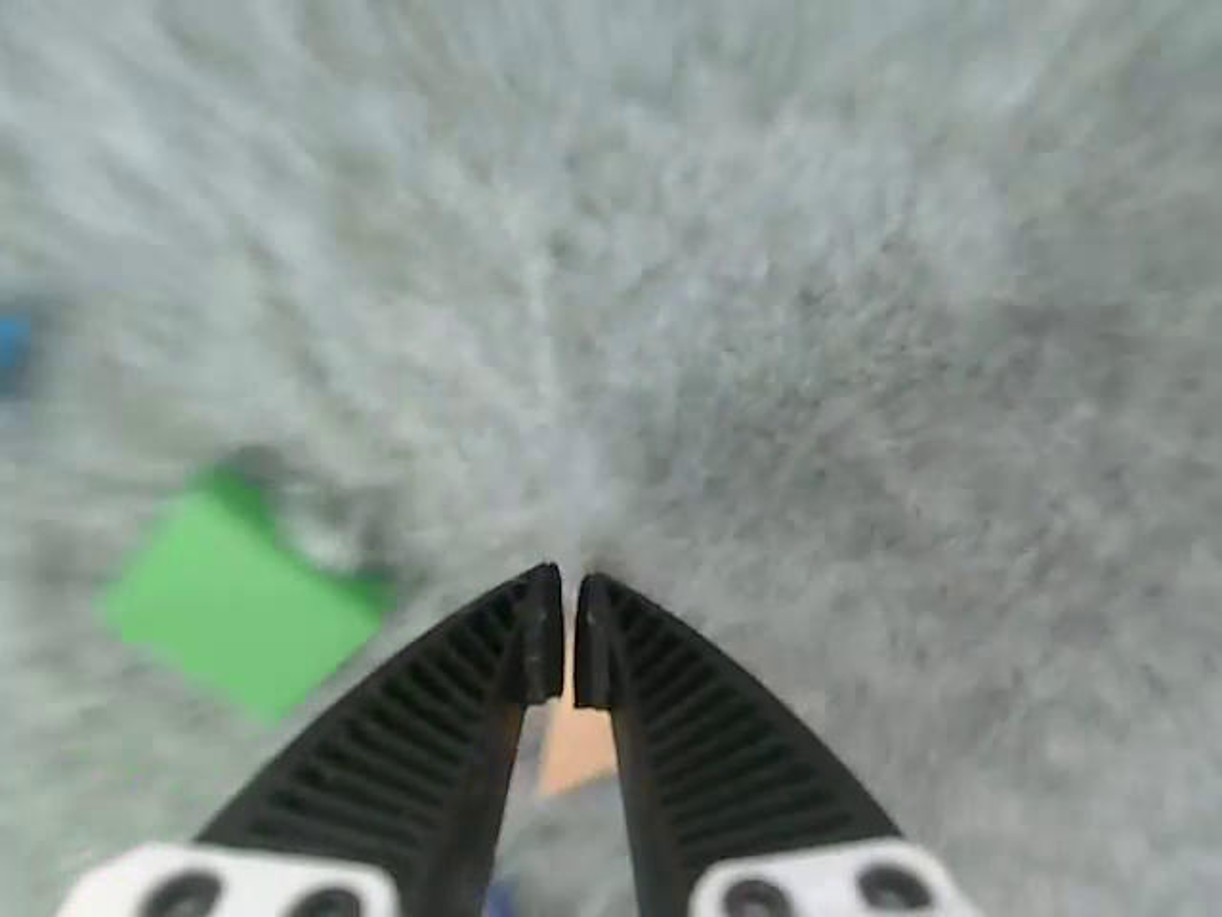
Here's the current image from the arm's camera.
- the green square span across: 1.4 in
